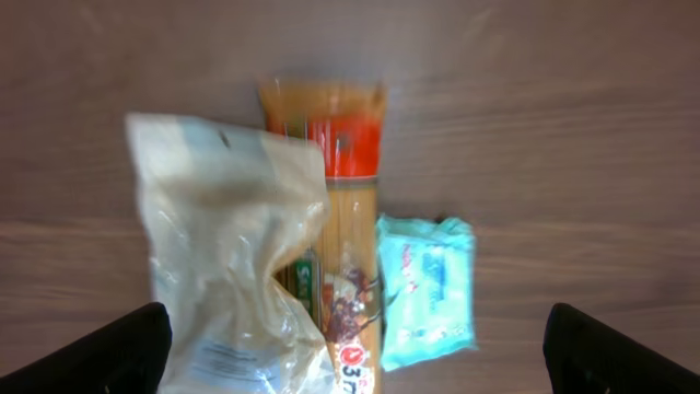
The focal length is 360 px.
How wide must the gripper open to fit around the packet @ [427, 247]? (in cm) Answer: Approximately 7.2 centimeters.
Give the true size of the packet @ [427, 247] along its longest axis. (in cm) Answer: It's about 11.7 centimeters long.
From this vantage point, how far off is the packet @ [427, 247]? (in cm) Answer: The camera is 28.6 centimeters from the packet @ [427, 247].
